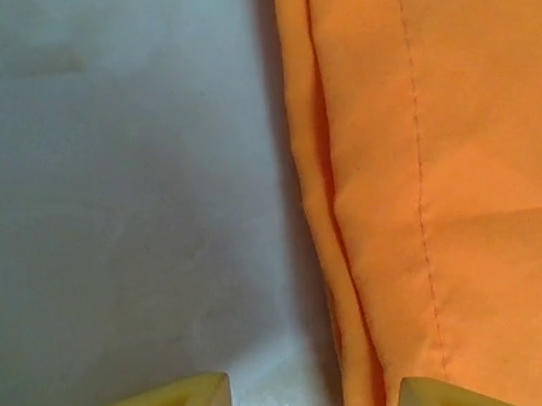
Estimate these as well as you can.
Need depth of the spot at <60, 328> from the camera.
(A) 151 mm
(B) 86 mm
(B) 86 mm

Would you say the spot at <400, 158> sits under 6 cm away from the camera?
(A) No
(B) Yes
(A) No

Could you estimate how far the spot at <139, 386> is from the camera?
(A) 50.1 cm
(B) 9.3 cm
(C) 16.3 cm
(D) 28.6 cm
(B) 9.3 cm

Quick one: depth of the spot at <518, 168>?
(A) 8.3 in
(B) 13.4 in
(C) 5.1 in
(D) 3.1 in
(C) 5.1 in

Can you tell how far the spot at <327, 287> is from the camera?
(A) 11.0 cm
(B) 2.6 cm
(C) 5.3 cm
(A) 11.0 cm

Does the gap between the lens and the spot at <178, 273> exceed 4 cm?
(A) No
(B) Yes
(B) Yes

